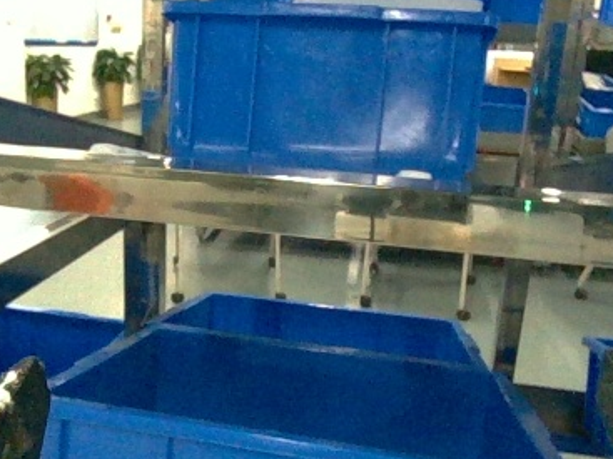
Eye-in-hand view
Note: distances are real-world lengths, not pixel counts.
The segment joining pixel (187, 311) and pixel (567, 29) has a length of 29.1 inches.
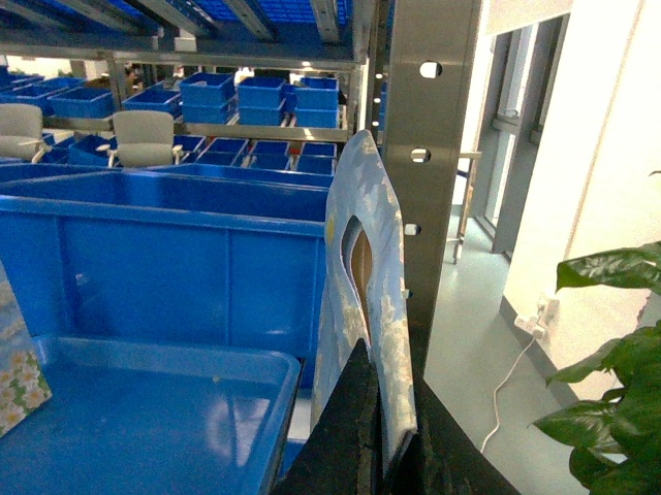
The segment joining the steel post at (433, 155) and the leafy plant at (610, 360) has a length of 34.7 inches.
